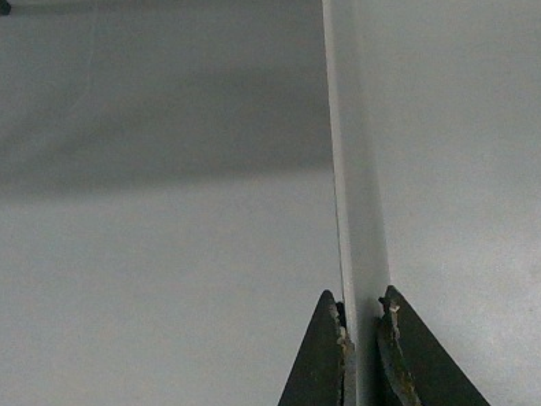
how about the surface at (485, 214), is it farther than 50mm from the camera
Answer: yep
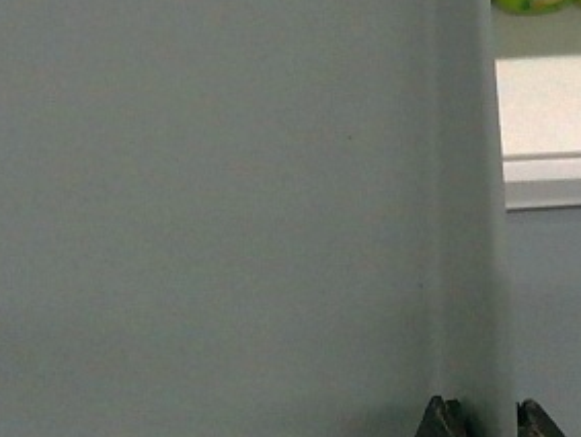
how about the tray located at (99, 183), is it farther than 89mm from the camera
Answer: yep
